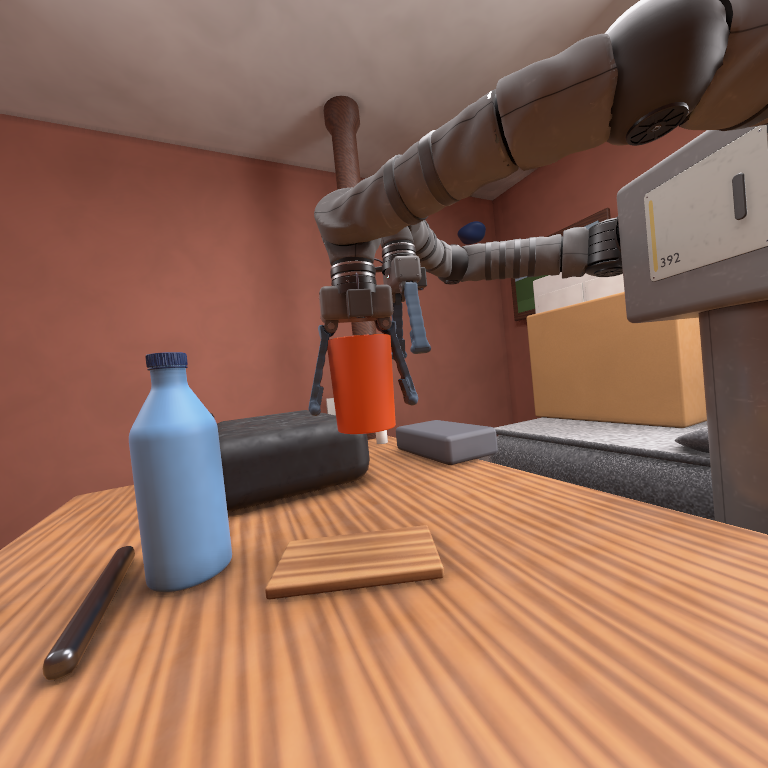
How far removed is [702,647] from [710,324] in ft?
1.663

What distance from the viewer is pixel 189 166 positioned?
2690 mm

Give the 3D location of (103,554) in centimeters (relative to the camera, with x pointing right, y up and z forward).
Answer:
(-48.3, -29.4, 58.1)

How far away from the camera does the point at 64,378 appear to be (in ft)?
7.646

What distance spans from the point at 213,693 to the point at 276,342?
284.6 cm

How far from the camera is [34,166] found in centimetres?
228.8

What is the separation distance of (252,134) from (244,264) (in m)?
0.972

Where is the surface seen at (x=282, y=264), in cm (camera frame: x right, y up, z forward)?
(-89.8, 105.8, 298.7)

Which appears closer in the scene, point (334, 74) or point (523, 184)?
point (334, 74)

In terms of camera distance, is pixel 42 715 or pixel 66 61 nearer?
pixel 42 715

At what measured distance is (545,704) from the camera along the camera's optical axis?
252 millimetres

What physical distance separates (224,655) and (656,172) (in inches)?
36.99

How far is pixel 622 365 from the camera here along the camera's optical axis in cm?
153.4

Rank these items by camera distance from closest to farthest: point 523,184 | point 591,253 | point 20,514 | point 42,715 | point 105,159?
point 42,715, point 591,253, point 20,514, point 105,159, point 523,184

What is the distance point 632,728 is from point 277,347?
117.66 inches

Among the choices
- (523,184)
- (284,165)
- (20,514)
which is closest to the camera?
(20,514)

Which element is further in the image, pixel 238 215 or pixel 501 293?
pixel 501 293

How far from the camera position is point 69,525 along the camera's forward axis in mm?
742

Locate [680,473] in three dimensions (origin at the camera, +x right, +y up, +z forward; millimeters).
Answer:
(910, -275, 1036)

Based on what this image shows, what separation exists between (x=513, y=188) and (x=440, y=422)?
3.746 m

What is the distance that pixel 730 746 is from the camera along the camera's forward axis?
214 mm

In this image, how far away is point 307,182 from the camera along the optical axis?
122.11 inches

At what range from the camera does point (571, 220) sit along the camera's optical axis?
10.614 ft
